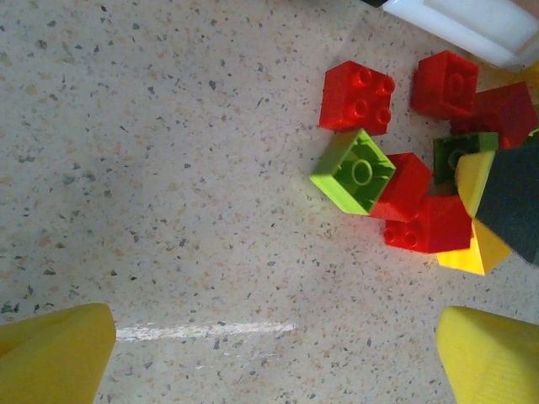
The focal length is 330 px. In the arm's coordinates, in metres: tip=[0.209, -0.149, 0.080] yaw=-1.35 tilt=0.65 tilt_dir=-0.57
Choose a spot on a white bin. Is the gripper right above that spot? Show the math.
White bin: at (472, 21)
Spot straight below the gripper: (203, 269)
Offset right in the image ≈ 0.137 m
Offset up in the image ≈ 0.131 m
Image right, in the arm's axes = (cos(yaw), sin(yaw)) = (cos(-1.35), sin(-1.35)) = (0.219, -0.976)
Image up, in the arm's axes = (-sin(yaw), cos(yaw)) = (0.976, 0.219)
Move = offset right * image right + offset up * image up = 0.137 * (0.219, -0.976) + 0.131 * (0.976, 0.219) = (0.158, -0.105) m
Goal = tip + move = (0.209, -0.149) + (0.158, -0.105) = (0.367, -0.254) m
Distance to move = sqrt(0.158^2 + (-0.105)^2) = 0.190 m
Lined up (within 0.02 m)? 0.190 >= 0.02, so no
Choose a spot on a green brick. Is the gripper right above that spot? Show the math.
Green brick: at (354, 170)
Spot straight below the gripper: (203, 269)
Offset right in the image ≈ 0.071 m
Offset up in the image ≈ 0.049 m
Image right, in the arm's axes = (cos(yaw), sin(yaw)) = (cos(-1.35), sin(-1.35)) = (0.219, -0.976)
Image up, in the arm's axes = (-sin(yaw), cos(yaw)) = (0.976, 0.219)
Move = offset right * image right + offset up * image up = 0.071 * (0.219, -0.976) + 0.049 * (0.976, 0.219) = (0.063, -0.059) m
Goal = tip + move = (0.209, -0.149) + (0.063, -0.059) = (0.272, -0.208) m
Distance to move = sqrt(0.063^2 + (-0.059)^2) = 0.086 m
Lined up (within 0.02 m)? 0.086 >= 0.02, so no
